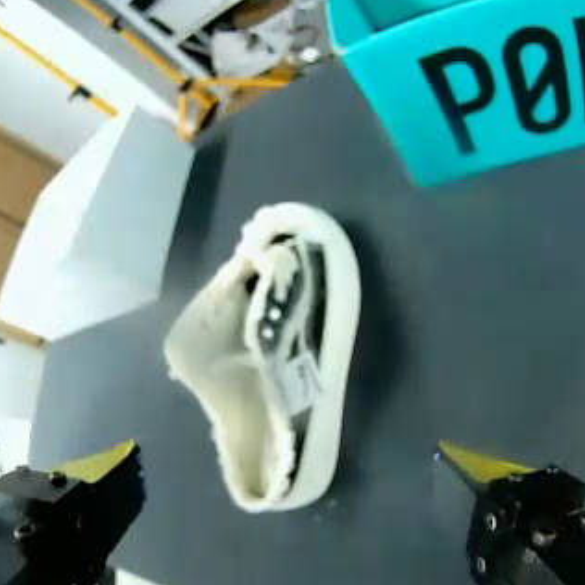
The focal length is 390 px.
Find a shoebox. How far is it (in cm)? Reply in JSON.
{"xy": [567, 43], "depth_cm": 16.5}
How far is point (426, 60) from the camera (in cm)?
20.9
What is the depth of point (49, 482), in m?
0.07
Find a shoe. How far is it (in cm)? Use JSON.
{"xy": [260, 348], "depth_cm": 24.6}
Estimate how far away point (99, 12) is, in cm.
137.6
